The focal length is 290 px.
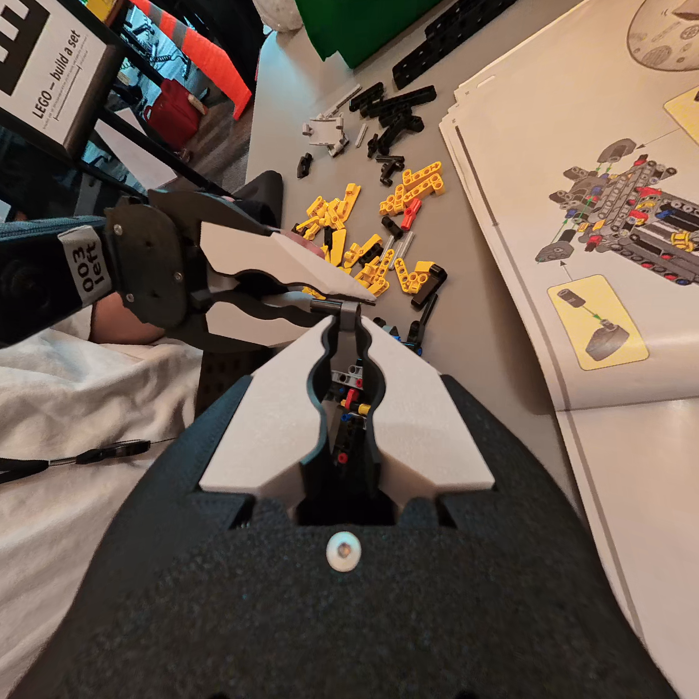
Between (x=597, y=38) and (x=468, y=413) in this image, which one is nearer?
(x=468, y=413)

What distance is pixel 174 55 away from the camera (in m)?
3.132

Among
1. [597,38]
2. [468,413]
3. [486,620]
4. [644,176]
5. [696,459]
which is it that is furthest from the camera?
[597,38]

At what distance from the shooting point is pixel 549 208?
0.575 feet

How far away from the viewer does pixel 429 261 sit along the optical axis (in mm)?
223

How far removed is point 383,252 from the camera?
0.244 meters

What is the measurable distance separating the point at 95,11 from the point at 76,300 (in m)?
3.445

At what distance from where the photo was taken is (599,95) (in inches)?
7.11

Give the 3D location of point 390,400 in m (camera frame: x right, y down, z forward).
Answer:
(0.012, 0.015, 0.086)

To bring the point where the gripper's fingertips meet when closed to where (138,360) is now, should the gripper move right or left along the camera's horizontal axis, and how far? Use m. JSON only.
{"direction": "left", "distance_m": 0.223}

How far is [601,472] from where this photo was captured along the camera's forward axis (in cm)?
14.1

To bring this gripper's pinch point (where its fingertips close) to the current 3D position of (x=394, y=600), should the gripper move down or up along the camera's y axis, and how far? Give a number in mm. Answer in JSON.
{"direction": "down", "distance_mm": 53}

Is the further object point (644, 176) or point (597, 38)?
point (597, 38)

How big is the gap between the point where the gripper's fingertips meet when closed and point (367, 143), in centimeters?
22.2

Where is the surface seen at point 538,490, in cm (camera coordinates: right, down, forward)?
(4.0, 3.0, 6.2)

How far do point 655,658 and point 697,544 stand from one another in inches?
1.94

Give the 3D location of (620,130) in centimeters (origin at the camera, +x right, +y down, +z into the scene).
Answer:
(15.6, -12.6, 16.9)

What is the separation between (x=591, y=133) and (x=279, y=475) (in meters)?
0.253

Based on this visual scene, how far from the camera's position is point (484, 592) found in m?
0.045

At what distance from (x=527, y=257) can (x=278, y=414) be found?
0.165 metres

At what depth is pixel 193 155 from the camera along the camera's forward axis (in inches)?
95.73

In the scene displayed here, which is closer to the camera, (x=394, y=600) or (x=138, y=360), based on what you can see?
(x=394, y=600)

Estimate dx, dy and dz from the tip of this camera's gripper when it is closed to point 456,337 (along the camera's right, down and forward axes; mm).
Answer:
(73, 7, 46)

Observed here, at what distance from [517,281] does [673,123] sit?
113 millimetres

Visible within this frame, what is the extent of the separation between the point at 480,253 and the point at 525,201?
39 millimetres

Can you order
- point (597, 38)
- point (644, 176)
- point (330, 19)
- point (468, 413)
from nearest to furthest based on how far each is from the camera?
point (468, 413)
point (644, 176)
point (597, 38)
point (330, 19)

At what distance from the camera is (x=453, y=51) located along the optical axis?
0.844 ft
